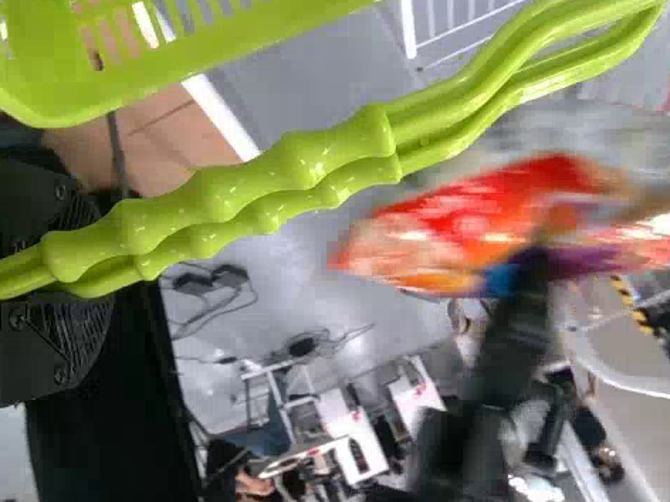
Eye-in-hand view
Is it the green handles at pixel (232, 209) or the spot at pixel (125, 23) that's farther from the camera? The spot at pixel (125, 23)
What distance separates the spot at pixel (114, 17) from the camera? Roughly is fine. Approx. 0.36 m
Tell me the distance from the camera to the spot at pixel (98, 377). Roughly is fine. Approx. 1.22 m
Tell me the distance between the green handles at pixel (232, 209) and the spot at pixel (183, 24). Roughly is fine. Approx. 0.27 m
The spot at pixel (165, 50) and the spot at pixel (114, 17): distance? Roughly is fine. Approx. 0.04 m
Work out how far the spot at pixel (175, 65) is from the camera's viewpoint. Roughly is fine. Approx. 0.36 m
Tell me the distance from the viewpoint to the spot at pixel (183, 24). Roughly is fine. Approx. 0.36 m
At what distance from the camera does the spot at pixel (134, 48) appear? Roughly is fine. Approx. 0.36 m
